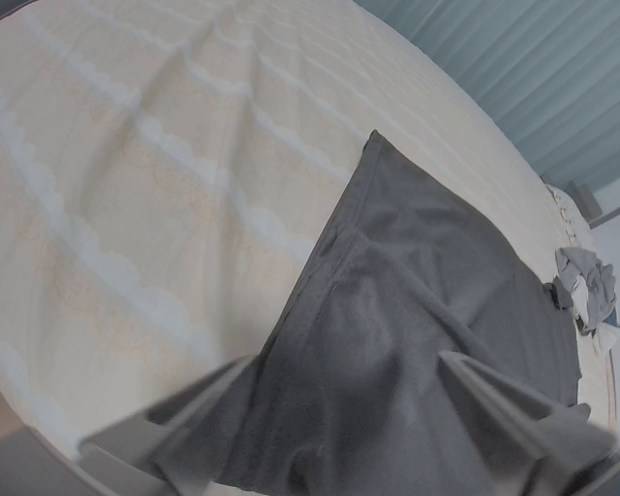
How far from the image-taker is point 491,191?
13.12 inches

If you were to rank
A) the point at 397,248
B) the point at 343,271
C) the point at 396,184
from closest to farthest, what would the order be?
1. the point at 343,271
2. the point at 397,248
3. the point at 396,184

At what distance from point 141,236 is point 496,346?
0.936 feet

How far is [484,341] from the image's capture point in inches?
6.36

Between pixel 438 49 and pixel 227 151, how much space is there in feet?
5.12

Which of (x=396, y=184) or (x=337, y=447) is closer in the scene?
(x=337, y=447)

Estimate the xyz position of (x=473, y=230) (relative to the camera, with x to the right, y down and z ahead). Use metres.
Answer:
(0.186, -0.020, 0.225)

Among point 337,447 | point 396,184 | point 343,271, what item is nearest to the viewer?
point 337,447

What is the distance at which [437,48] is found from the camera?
0.95m

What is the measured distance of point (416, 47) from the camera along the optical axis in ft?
2.57

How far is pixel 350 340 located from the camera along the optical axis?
0.12 meters

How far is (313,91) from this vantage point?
0.22 meters

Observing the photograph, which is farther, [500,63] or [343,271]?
[500,63]

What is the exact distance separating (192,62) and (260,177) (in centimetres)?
14.0

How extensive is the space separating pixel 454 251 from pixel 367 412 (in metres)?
0.16

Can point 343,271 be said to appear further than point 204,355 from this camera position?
Yes

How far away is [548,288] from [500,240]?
199mm

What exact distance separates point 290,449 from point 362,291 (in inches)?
3.68

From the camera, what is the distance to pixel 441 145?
306 mm

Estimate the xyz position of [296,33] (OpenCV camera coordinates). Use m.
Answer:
(-0.033, -0.327, 0.279)

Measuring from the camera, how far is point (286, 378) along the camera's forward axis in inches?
4.11

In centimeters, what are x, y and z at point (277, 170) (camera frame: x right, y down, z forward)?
(-2.4, -5.3, 15.8)

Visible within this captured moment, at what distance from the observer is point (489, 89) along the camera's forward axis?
95.2 cm
